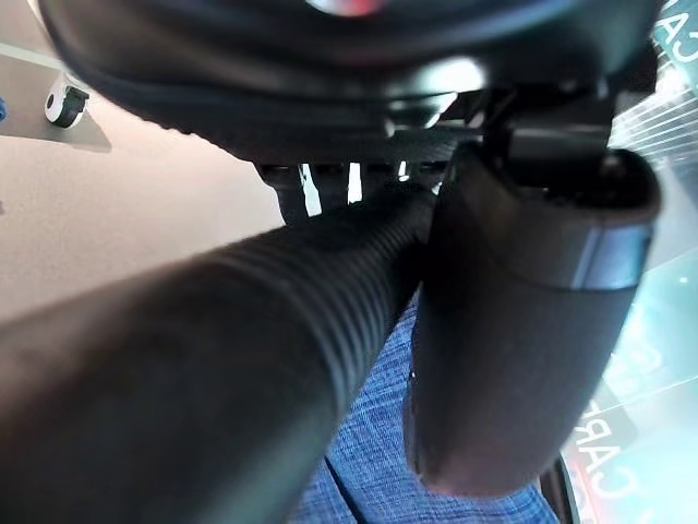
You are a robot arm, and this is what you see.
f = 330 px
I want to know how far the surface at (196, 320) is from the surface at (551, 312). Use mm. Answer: 51 mm.
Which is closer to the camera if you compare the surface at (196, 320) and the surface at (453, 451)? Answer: The surface at (196, 320).
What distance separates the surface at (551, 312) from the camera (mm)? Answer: 50 mm.
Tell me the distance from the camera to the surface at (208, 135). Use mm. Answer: 68 mm.
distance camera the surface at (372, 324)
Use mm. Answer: 65 mm.
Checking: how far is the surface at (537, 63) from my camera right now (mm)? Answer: 47 mm.
